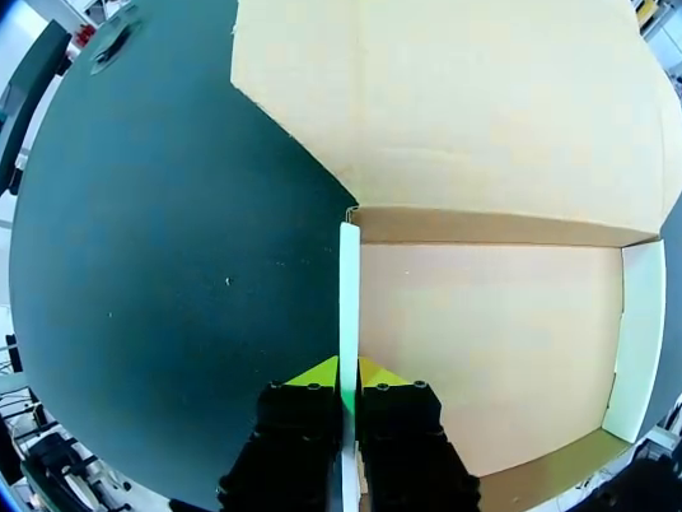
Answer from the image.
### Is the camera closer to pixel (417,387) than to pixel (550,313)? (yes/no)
yes

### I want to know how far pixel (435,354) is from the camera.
10.8 centimeters

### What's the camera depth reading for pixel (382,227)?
11.3 centimeters

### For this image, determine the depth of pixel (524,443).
10.5 centimeters

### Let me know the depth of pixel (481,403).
10.7 centimeters

